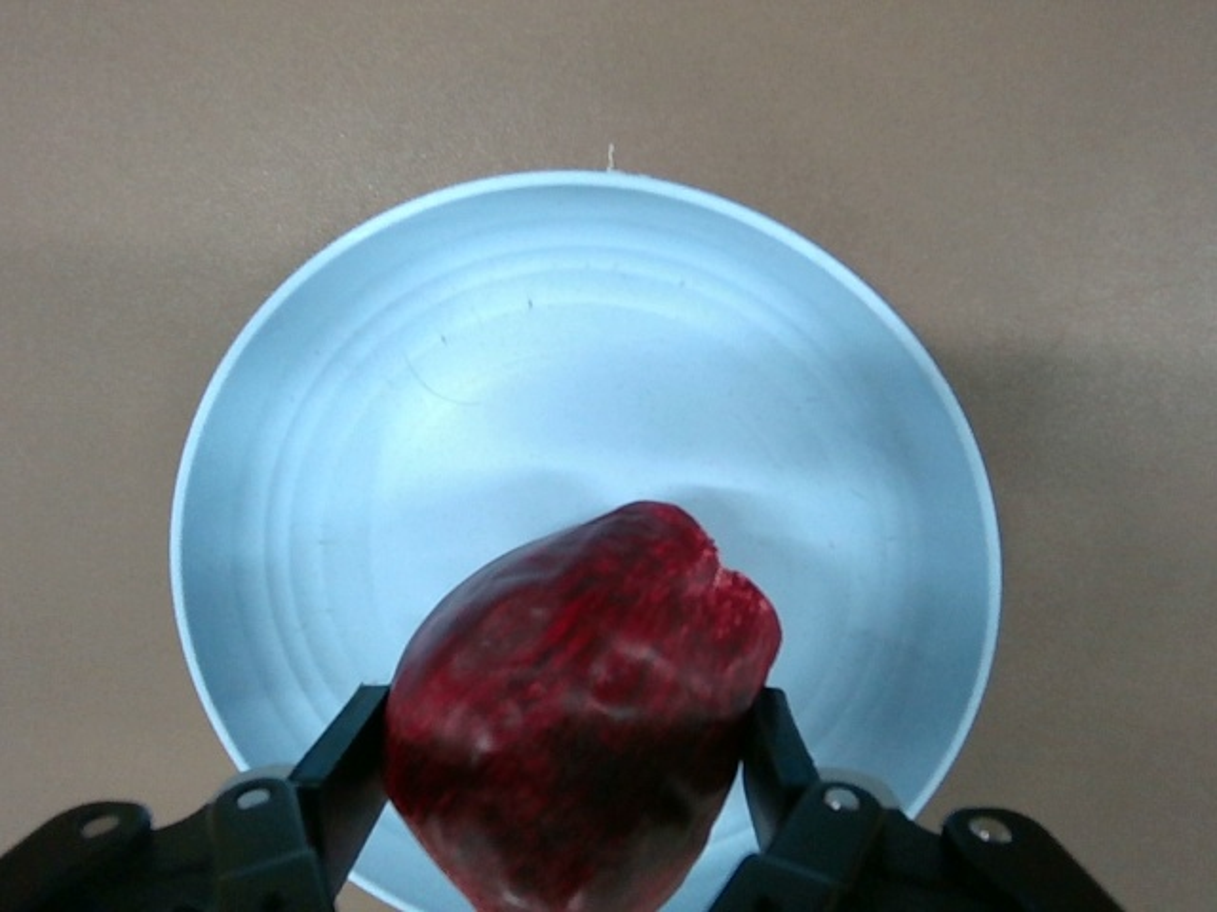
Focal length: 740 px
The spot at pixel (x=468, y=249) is 0.7 in above the work surface.
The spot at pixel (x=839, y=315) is 0.7 in above the work surface.
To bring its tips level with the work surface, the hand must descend 1.7 in.
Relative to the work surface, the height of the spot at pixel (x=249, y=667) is 0.8 in.
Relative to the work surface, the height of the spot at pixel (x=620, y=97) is 0.0 in.
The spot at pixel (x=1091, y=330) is 0.0 in above the work surface.
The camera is 7.5 in above the work surface.
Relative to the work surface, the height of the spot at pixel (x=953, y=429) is 0.8 in.
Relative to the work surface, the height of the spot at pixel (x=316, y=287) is 1.1 in.
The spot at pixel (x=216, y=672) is 1.1 in above the work surface.
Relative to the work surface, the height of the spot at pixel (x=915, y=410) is 0.7 in.
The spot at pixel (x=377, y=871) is 1.0 in above the work surface.
